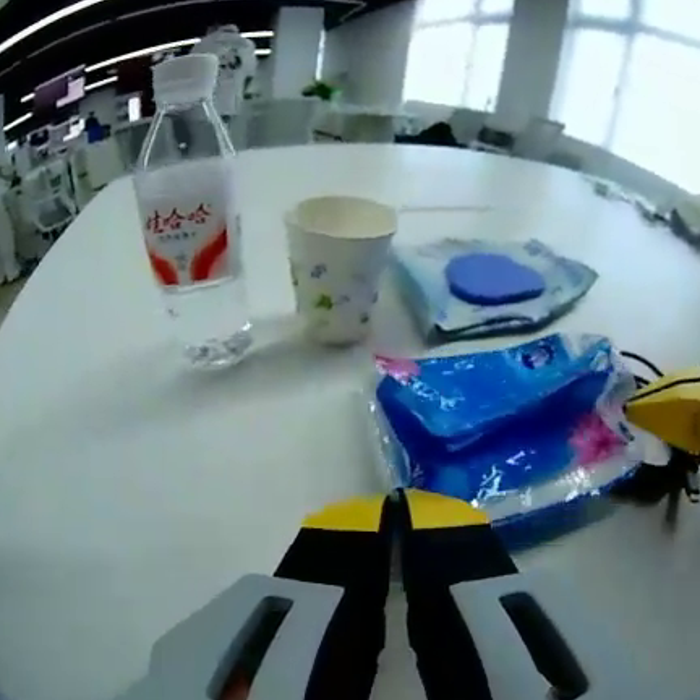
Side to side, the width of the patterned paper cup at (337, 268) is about 5.4 cm.
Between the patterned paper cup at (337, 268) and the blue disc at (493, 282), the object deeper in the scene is the blue disc.
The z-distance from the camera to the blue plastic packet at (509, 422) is 14.2 cm.
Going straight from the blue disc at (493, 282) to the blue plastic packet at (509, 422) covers 17.7 cm.
